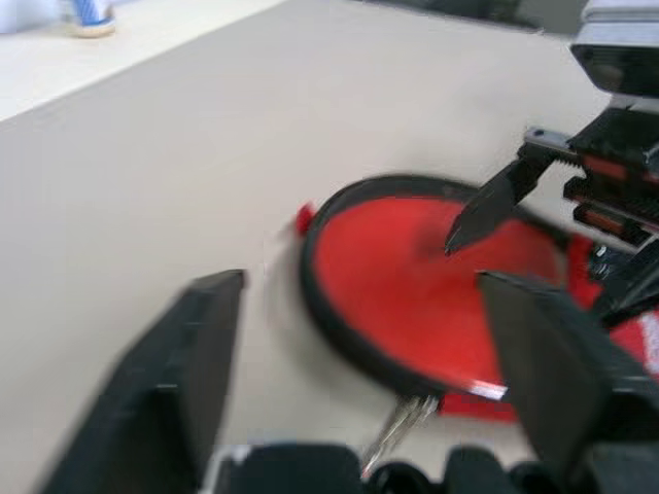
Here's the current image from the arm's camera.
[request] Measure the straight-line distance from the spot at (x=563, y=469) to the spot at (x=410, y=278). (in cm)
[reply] 16.0 cm.
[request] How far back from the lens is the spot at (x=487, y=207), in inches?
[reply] 8.4 in.
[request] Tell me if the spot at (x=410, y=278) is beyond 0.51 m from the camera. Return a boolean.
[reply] False
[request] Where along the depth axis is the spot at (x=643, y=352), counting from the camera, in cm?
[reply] 21.9 cm.
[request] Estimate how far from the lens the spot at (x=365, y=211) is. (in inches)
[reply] 10.5 in.
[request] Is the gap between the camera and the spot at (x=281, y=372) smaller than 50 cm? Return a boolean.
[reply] True
